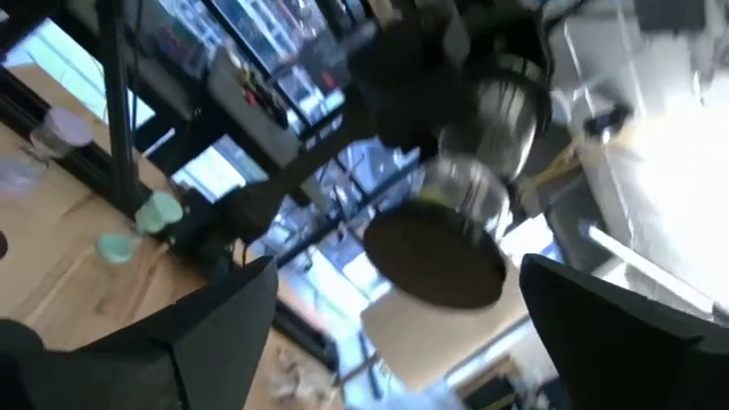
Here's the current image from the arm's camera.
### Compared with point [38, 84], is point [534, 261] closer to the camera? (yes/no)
Yes

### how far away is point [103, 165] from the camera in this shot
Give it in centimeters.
53.4 centimeters

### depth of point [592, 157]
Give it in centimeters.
327.2 centimeters

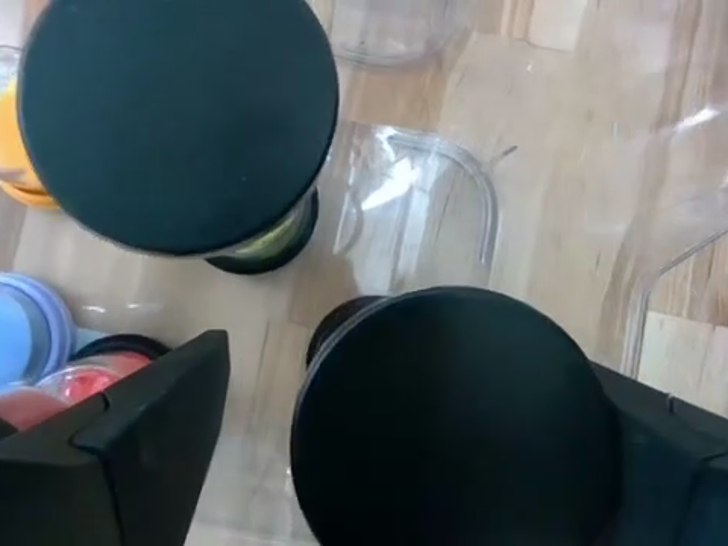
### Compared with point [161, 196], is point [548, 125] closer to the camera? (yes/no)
No

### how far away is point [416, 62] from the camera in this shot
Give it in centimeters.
17.8 centimeters

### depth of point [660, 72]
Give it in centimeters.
18.9 centimeters

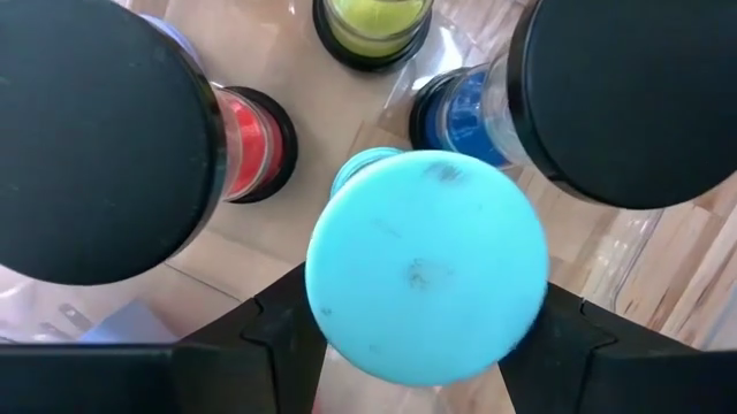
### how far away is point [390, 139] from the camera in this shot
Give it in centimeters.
16.1 centimeters

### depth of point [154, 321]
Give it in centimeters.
16.6 centimeters

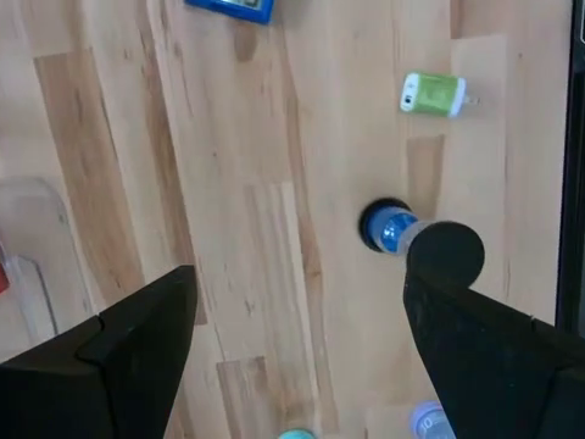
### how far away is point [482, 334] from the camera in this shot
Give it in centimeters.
7.7 centimeters

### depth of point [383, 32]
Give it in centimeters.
29.9 centimeters

